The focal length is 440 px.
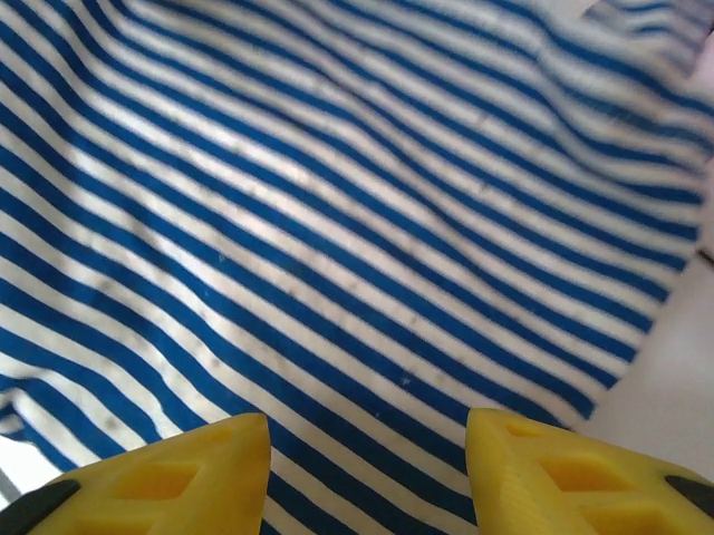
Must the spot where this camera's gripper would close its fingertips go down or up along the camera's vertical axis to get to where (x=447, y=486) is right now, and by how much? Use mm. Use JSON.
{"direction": "down", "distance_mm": 28}

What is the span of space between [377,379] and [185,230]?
0.257ft

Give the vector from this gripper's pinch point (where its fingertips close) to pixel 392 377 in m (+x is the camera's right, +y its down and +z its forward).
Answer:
(0.009, -0.002, 0.041)

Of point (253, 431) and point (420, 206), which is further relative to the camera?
point (420, 206)

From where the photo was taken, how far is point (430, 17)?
0.532 ft

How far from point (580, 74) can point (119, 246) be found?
0.171 meters

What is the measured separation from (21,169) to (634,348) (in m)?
0.209

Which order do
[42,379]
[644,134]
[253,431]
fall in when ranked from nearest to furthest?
[253,431], [42,379], [644,134]

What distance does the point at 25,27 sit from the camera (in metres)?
0.158

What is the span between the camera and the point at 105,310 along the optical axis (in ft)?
0.453

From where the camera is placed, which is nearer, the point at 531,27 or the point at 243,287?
the point at 243,287

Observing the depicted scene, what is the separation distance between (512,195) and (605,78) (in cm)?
5.9

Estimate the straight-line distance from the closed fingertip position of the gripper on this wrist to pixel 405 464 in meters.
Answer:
0.043

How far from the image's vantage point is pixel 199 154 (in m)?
0.149

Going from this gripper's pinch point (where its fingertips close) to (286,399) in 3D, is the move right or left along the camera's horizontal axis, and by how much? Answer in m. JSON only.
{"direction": "left", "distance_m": 0.023}

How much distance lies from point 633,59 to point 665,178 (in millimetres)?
47

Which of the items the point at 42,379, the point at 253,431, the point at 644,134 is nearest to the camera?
the point at 253,431

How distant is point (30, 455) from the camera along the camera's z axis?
0.127m

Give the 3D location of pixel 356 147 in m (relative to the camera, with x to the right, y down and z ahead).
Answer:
(0.000, -0.043, 0.151)

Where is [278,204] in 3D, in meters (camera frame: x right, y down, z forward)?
(-0.026, -0.022, 0.146)

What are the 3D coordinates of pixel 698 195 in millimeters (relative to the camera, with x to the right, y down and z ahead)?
(117, -26, 149)

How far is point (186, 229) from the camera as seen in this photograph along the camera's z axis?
0.144m

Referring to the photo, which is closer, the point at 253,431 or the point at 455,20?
the point at 253,431

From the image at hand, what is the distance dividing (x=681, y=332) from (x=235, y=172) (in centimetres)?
15.4

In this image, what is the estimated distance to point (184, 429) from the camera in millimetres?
129

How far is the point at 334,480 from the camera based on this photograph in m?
0.127

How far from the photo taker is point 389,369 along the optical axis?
0.135 metres
